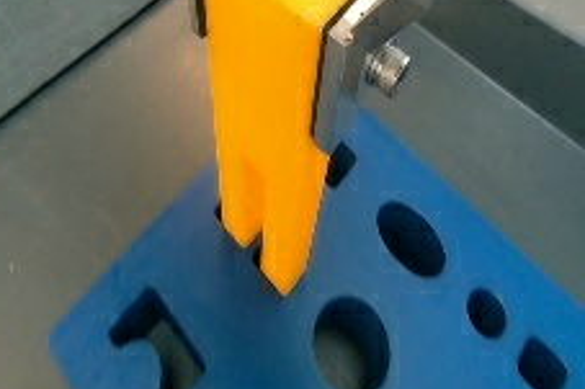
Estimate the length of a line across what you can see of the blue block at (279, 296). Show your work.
Physical size ~ 28.0 cm
Opposite edges: (86, 296), (565, 296)
Size in pixels = 565 - 86 = 479 px
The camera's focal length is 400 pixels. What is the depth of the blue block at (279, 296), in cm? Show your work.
Distance = focal length * physical size / size in pixels = 400 * 28.0 / 479 = 23.4 cm
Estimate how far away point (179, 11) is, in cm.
40.0
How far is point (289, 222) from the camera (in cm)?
17.2
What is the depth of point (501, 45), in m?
0.360
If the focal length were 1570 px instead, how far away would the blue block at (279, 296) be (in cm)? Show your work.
Distance = focal length * physical size / size in pixels = 1570 * 28.0 / 479 = 91.8 cm
